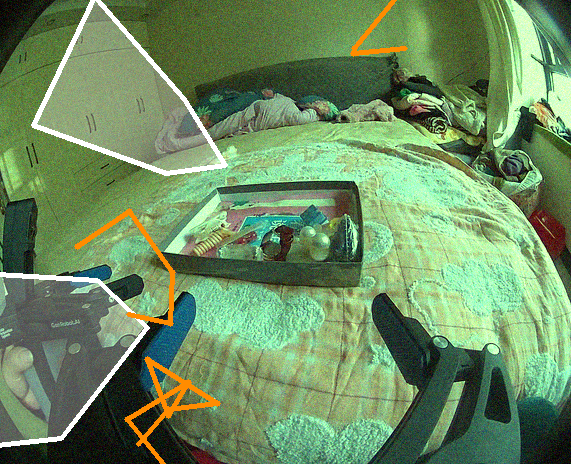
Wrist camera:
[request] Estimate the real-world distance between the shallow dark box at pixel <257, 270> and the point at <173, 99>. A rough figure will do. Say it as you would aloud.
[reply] one hundred twenty inches
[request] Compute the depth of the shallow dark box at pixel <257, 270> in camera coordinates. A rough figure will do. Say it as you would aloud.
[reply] ten inches
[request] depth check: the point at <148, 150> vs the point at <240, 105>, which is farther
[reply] the point at <148, 150>
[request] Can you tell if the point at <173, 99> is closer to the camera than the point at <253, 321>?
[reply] no
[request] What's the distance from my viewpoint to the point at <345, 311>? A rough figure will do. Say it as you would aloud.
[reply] nine inches
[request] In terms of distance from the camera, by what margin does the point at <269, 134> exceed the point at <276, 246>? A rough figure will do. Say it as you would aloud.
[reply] thirty-eight inches
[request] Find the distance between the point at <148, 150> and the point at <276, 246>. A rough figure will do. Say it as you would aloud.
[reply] one hundred eleven inches
